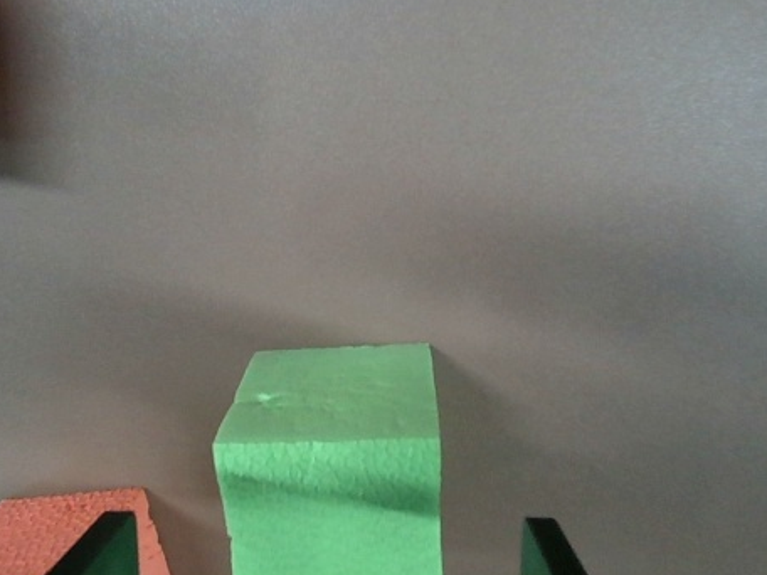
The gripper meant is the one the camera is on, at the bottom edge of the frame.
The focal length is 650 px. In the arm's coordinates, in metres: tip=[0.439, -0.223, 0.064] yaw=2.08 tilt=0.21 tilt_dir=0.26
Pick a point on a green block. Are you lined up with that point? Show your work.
Green block: at (333, 481)
Spot straight below the gripper: (335, 519)
Gap right in the image ≈ 0.000 m
Gap up in the image ≈ 0.013 m
Image right, in the arm's axes = (cos(yaw), sin(yaw)) = (cos(2.08), sin(2.08)) = (-0.487, 0.873)
Image up, in the arm's axes = (-sin(yaw), cos(yaw)) = (-0.873, -0.487)
Move = gap right · image right + gap up · image up = 0.000 · (-0.487, 0.873) + 0.013 · (-0.873, -0.487) = (-0.011, -0.006) m
Goal = tip + move = (0.439, -0.223) + (-0.011, -0.006) = (0.428, -0.229) m
Length of the move = √((-0.011)² + (-0.006)²) = 0.013 m
Lined up (within 0.02 m)? 0.013 < 0.02, so yes
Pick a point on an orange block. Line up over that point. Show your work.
Orange block: at (39, 532)
Spot straight below the gripper: (335, 519)
Gap right in the image ≈ -0.110 m
Gap up in the image ≈ -0.033 m
Image right, in the arm's axes = (cos(yaw), sin(yaw)) = (cos(2.08), sin(2.08)) = (-0.487, 0.873)
Image up, in the arm's axes = (-sin(yaw), cos(yaw)) = (-0.873, -0.487)
Move = gap right · image right + gap up · image up = -0.110 · (-0.487, 0.873) + (-0.033) · (-0.873, -0.487) = (0.082, -0.080) m
Goal = tip + move = (0.439, -0.223) + (0.082, -0.080) = (0.521, -0.303) m
Length of the move = √(0.082² + (-0.080)²) = 0.115 m
Lined up to begin with (within 0.02 m)? 0.115 ≥ 0.02, so no
